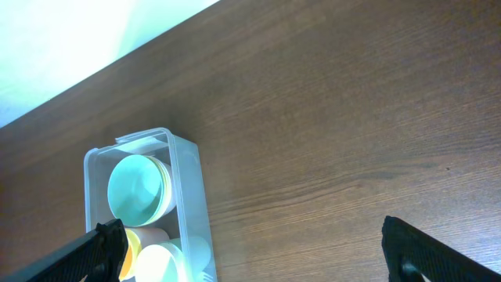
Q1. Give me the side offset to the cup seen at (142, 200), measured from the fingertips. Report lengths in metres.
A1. 0.200 metres left

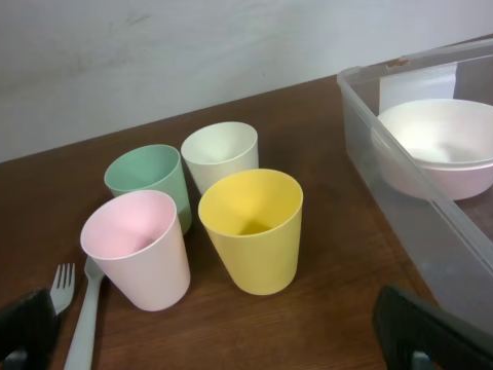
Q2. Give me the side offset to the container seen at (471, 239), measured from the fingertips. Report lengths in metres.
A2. 0.133 metres right

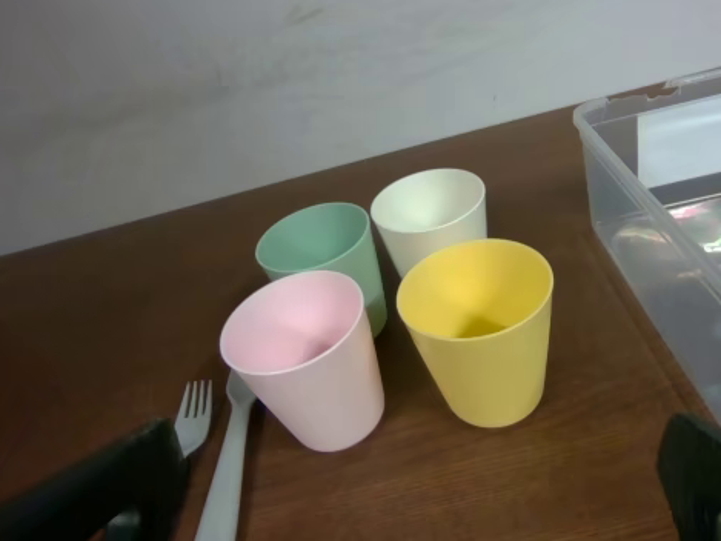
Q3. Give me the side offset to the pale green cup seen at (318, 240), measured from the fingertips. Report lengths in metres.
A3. 0.080 metres left

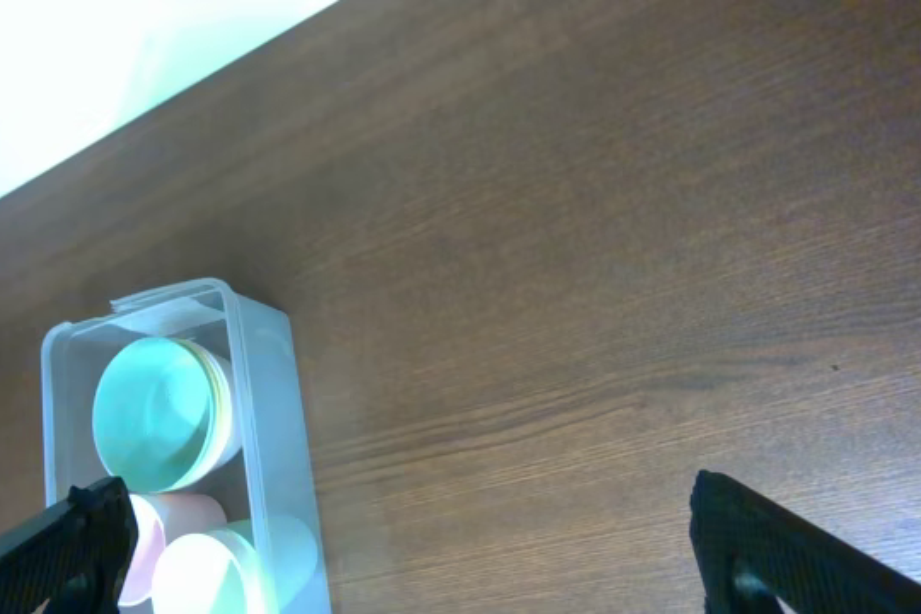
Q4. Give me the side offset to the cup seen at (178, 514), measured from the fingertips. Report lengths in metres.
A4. 0.163 metres left

